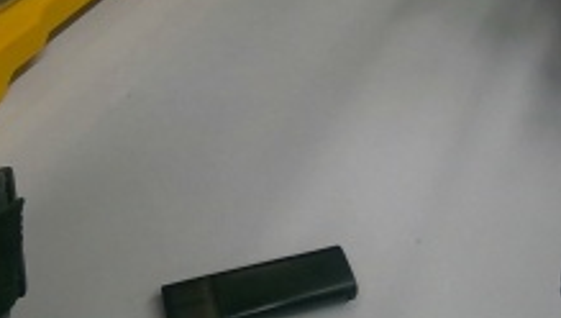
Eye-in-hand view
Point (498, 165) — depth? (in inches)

9.3

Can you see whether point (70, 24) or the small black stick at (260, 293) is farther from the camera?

point (70, 24)

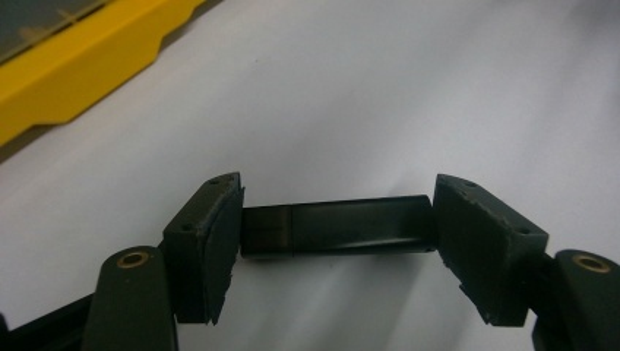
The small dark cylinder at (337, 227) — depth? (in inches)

3.4

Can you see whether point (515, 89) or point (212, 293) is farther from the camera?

point (515, 89)

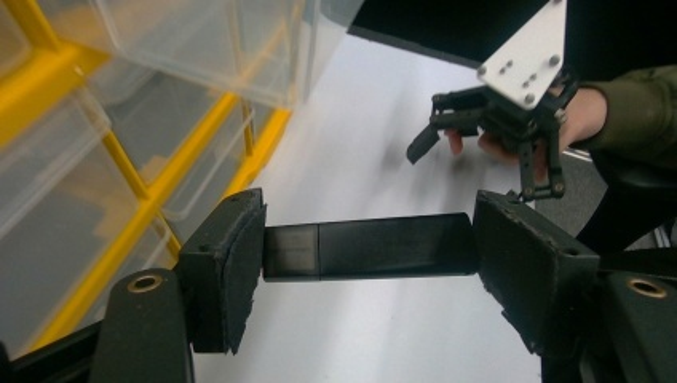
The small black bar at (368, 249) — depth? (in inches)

3.4

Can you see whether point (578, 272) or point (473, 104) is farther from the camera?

point (473, 104)

